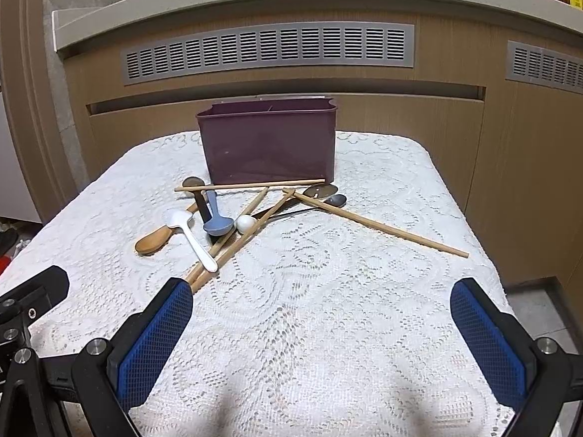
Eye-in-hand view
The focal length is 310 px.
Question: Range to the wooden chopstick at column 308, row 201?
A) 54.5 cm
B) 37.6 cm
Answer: B)

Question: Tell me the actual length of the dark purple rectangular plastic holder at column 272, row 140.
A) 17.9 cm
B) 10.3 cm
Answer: A)

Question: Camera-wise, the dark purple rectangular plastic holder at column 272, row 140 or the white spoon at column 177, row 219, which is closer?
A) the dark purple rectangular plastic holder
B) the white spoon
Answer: B)

